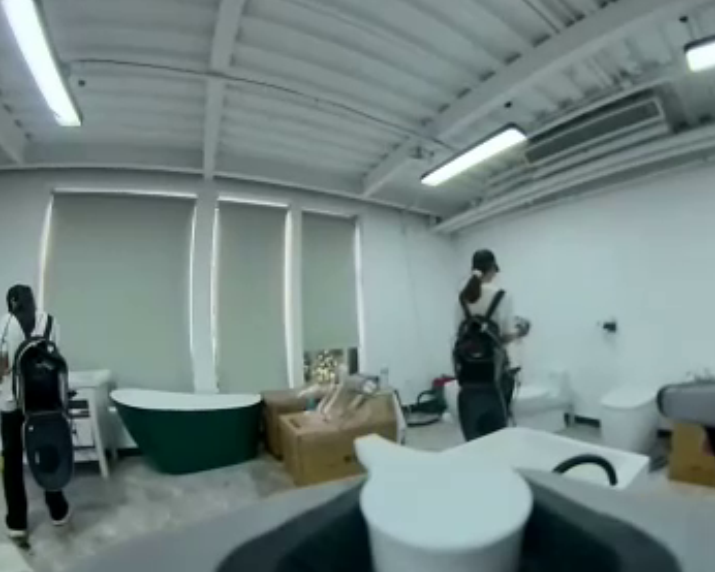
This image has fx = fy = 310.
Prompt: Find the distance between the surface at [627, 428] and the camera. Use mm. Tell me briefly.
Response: The surface at [627, 428] sits 1647 mm from the camera.

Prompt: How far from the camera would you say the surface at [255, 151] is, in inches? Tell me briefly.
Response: The z-distance from the camera to the surface at [255, 151] is 121.9 in.

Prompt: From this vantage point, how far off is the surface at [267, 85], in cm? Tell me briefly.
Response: Looking through the camera, the surface at [267, 85] is about 191.0 cm away.

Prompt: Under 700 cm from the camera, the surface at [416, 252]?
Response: Yep.

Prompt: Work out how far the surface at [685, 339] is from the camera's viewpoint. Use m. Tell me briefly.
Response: The range from the camera to the surface at [685, 339] is 1.732 m.

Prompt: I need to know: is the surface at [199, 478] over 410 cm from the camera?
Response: Nope.

